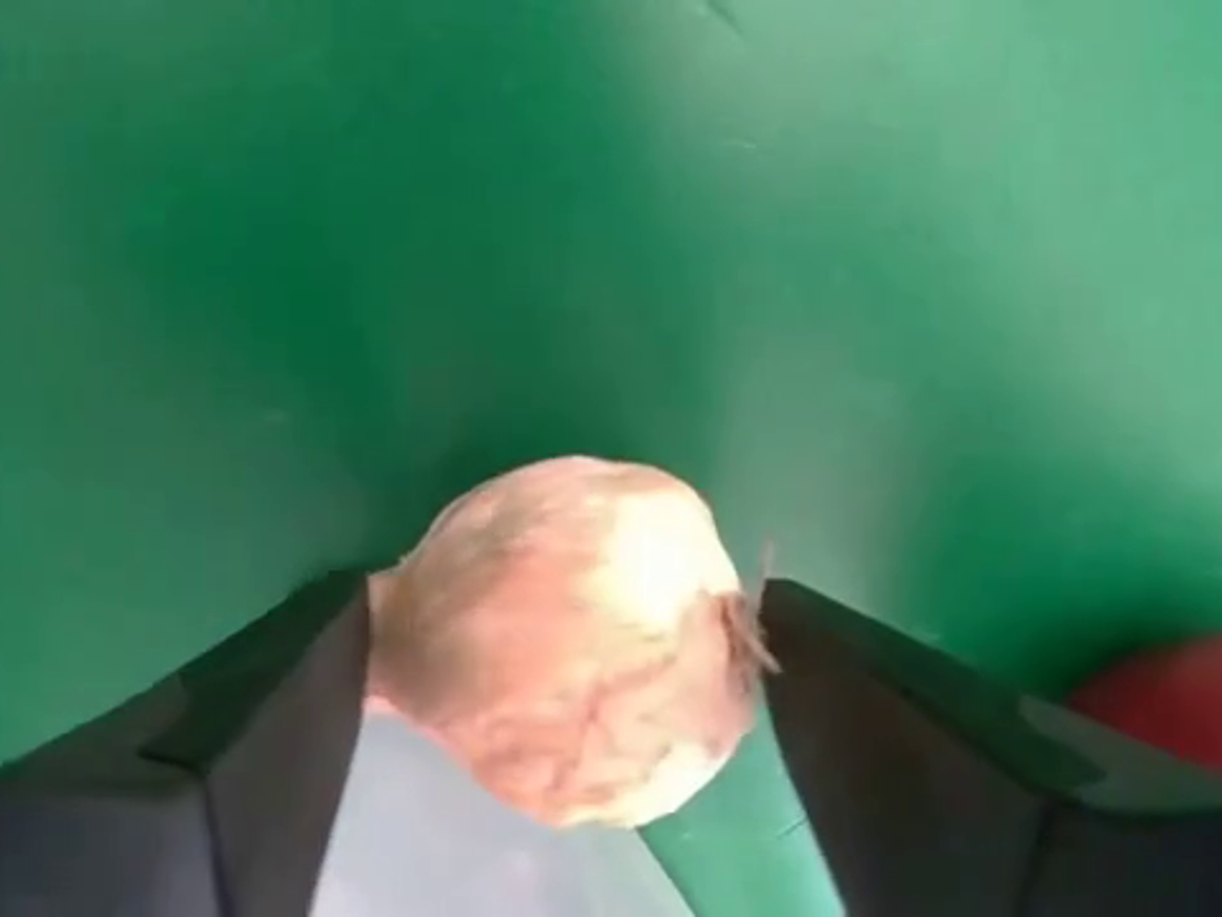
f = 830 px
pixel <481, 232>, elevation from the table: 0 mm.
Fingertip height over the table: 18 mm.
